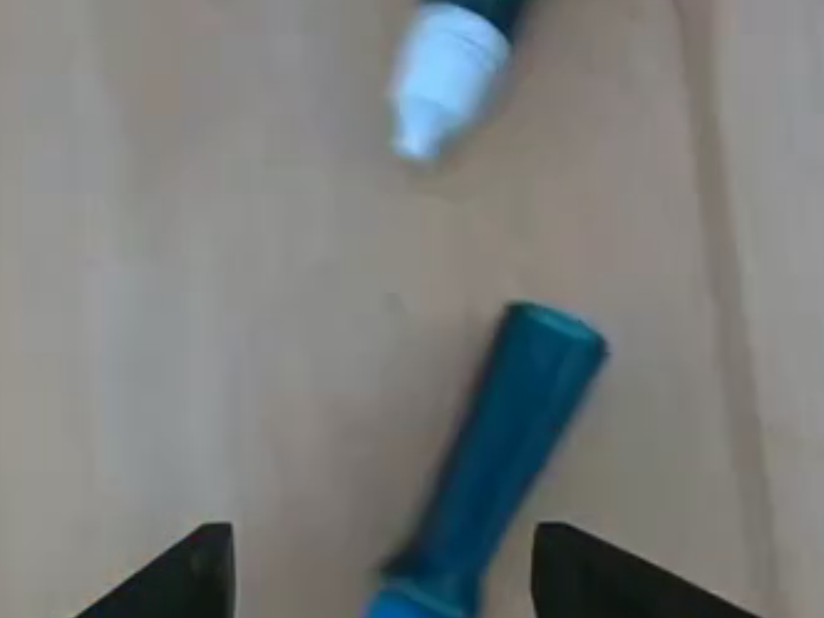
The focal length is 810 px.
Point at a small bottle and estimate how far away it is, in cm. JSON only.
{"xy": [462, 26], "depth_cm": 14.6}
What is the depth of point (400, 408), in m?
0.156
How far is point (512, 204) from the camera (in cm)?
15.9
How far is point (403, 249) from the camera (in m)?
0.159
